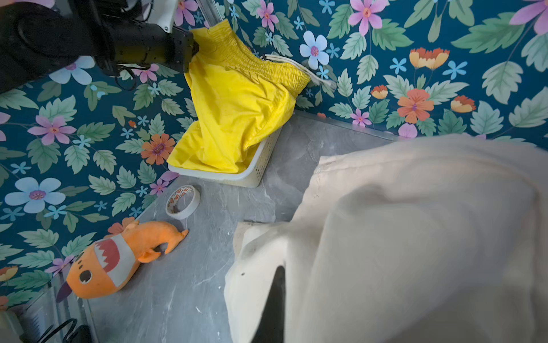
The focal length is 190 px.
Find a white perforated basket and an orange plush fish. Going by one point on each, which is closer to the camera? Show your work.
White perforated basket: pixel (252, 172), depth ~ 44.6 cm
Orange plush fish: pixel (103, 268), depth ~ 40.1 cm
Comparison: 40.1 < 44.6
Closer to the camera: orange plush fish
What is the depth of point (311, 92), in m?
0.594
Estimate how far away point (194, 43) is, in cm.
39.1
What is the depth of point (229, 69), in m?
0.424
